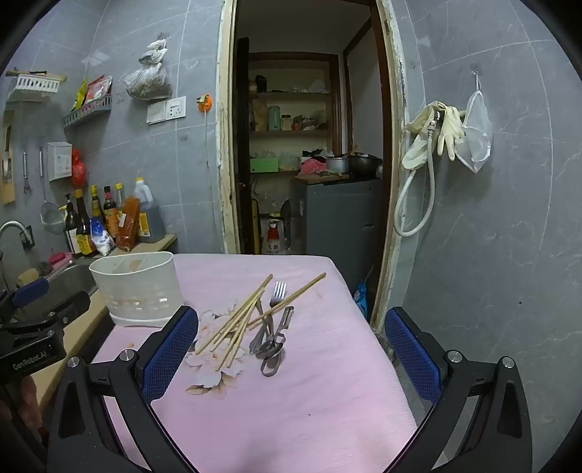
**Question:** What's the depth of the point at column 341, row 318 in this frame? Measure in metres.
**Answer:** 0.370 meters

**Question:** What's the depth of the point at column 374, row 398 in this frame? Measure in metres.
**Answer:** 0.212 meters

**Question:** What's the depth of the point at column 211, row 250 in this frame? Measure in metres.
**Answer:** 0.869 meters

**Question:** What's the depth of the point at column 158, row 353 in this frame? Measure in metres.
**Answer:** 0.064 meters

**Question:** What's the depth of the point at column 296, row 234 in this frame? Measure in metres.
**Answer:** 1.556 meters

